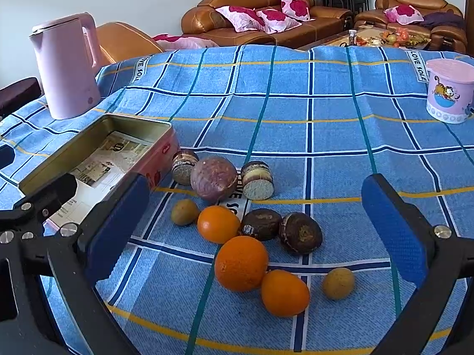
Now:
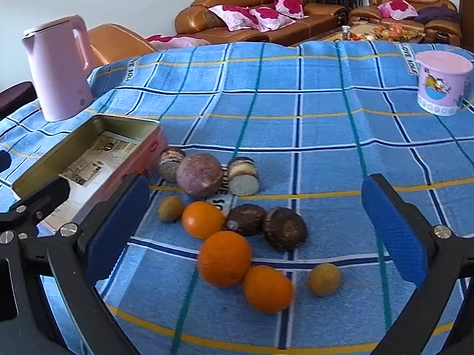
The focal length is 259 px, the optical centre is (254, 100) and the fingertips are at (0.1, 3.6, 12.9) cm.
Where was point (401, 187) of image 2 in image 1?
[410, 194]
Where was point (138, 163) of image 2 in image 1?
[151, 165]
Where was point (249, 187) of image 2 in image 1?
[264, 192]
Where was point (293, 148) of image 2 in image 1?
[305, 153]
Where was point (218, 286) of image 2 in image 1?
[234, 290]
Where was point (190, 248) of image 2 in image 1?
[205, 252]
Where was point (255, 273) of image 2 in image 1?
[272, 277]
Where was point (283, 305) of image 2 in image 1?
[298, 309]
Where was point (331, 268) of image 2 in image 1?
[345, 273]
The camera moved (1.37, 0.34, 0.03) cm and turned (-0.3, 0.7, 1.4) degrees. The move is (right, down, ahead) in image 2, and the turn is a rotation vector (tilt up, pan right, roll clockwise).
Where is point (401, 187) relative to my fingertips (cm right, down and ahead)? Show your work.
Same point in image 1: (410, 194)
Lens distortion: too large to triangulate
Depth ~ 23.2 cm
Right of the camera ~ 15.6 cm
Down from the camera ~ 9.3 cm
Offset = (right, down, depth) - fingertips = (15.6, 9.3, 23.2) - (0.1, 3.6, 12.9) = (15.5, 5.7, 10.3) cm
Between the fingers? no
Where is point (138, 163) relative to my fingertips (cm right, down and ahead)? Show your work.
Same point in image 1: (151, 165)
Lens distortion: too large to triangulate
Depth ~ 27.6 cm
Right of the camera ~ -13.6 cm
Down from the camera ~ 7.3 cm
Offset = (right, down, depth) - fingertips = (-13.6, 7.3, 27.6) - (0.1, 3.6, 12.9) = (-13.7, 3.7, 14.7) cm
Between the fingers? no
